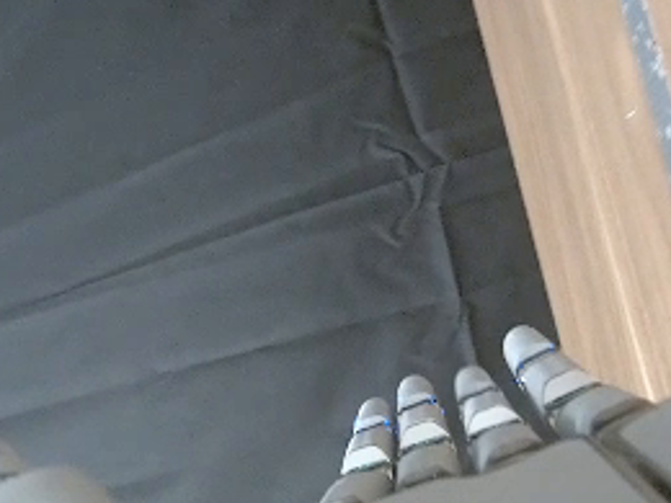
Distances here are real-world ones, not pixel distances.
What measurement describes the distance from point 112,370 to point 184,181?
182mm

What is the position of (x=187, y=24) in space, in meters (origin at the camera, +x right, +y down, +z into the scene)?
(-0.149, -0.205, 0.612)

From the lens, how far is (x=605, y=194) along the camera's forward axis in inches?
12.77

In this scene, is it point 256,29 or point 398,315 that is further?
point 256,29

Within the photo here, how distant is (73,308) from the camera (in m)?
0.571

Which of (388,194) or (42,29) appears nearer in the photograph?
(388,194)

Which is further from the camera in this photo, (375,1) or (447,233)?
(375,1)

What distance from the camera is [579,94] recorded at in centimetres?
33.7

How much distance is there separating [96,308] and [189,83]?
0.736 ft

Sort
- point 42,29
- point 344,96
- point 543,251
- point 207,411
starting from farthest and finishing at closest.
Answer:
1. point 42,29
2. point 344,96
3. point 207,411
4. point 543,251

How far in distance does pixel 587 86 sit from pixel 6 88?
1.916ft

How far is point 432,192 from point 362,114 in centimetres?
9.6

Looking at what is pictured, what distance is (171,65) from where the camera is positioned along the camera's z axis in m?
0.606

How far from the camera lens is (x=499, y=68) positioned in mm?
508

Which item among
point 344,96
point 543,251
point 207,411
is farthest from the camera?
point 344,96

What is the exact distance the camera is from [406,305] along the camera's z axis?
50.9cm

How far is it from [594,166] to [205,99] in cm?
38.7

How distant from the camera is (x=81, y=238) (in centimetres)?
58.5

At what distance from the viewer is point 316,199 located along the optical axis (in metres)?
0.546

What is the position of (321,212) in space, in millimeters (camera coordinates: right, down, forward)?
(-13, -30, 542)

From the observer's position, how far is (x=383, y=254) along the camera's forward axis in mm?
523

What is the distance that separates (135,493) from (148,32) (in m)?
0.423

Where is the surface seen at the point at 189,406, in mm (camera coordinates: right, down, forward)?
(-137, 135, 527)
